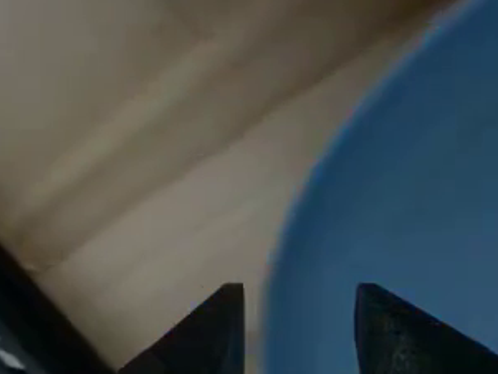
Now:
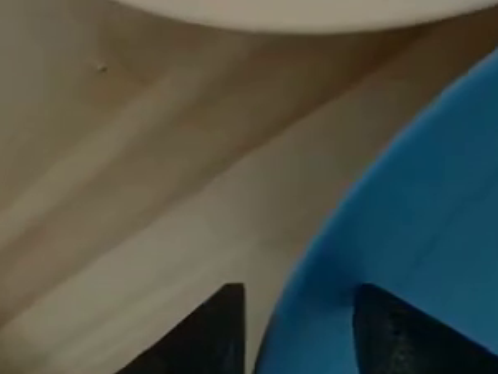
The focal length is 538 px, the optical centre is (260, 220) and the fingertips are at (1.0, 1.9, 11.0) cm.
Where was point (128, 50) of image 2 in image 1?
[183, 6]
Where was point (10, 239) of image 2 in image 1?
[78, 176]
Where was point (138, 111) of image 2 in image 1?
[188, 62]
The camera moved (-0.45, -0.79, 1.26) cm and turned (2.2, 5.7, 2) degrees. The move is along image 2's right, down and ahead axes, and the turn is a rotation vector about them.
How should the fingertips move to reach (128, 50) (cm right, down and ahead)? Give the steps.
Match in image 1: (183, 6)
Lens distortion: small
Corrected for the turn = (183, 6) rotated by (-2.2, -5.7, -2) degrees = (122, 29)
Disparity in y = 29 − 50 = -21 px
Pixels from centre = 29 − 220 = -191 px
Depth = (focal length × move down − pixels from centre × move ahead) ÷ disparity = (538 × (-0.79) − (-191) × 1.26) ÷ (-21) = (-425.02 − (-240.66)) ÷ (-21) = -184.36 ÷ (-21) = 8.8 cm
Right of the camera = (x − centre x) × depth ÷ focal length = (128 − 260) × 8.8 ÷ 538 = -2.2 cm
Down from the camera = (y − centre y) × depth ÷ focal length = (50 − 220) × 8.8 ÷ 538 = -2.8 cm
From the fingertips = (right, down, depth) − fingertips = (-2.2, -2.8, 8.8) − (1.0, 1.9, 11.0) = (-3.2, -4.7, -2.2) cm
Between the fingers? no
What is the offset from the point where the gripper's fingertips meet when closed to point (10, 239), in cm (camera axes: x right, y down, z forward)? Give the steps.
Match in image 1: (78, 176)
Lens distortion: small
Corrected for the turn = (78, 176) rotated by (-2.2, -5.7, -2) degrees = (15, 203)
Disparity in y = 203 − 239 = -36 px
Pixels from centre = 203 − 220 = -17 px
Depth = (focal length × move down − pixels from centre × move ahead) ÷ disparity = (538 × (-0.79) − (-17) × 1.26) ÷ (-36) = (-425.02 − (-21.42)) ÷ (-36) = -403.6 ÷ (-36) = 11.2 cm
Right of the camera = (x − centre x) × depth ÷ focal length = (10 − 260) × 11.2 ÷ 538 = -5.2 cm
Down from the camera = (y − centre y) × depth ÷ focal length = (239 − 220) × 11.2 ÷ 538 = 0.4 cm
From the fingertips = (right, down, depth) − fingertips = (-5.2, 0.4, 11.2) − (1.0, 1.9, 11.0) = (-6.2, -1.5, 0.2) cm
Between the fingers? no
